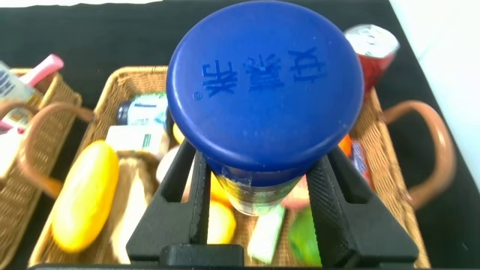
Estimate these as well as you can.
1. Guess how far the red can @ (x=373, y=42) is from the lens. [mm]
267
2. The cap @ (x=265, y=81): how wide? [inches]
2.1
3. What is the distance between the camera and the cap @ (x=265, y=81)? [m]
0.066
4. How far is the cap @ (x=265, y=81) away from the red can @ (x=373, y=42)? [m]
0.262
